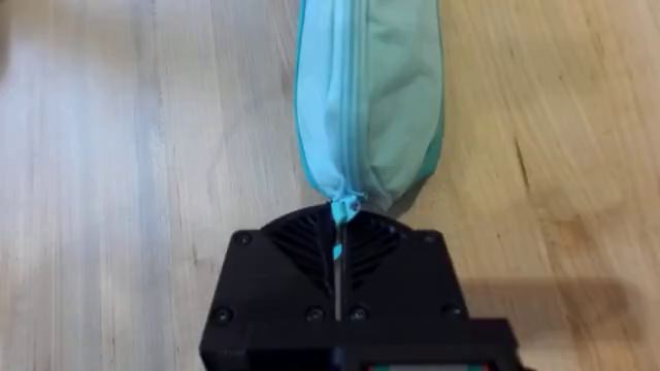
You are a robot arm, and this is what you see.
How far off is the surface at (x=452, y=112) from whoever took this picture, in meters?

0.235 m

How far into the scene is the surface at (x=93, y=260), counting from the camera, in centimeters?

26.3 cm

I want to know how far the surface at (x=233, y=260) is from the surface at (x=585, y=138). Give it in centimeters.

20.6 cm

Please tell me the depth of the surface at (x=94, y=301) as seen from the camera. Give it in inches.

10.1 in

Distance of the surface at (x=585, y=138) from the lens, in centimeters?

21.8 cm

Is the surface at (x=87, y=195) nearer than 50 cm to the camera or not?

Yes

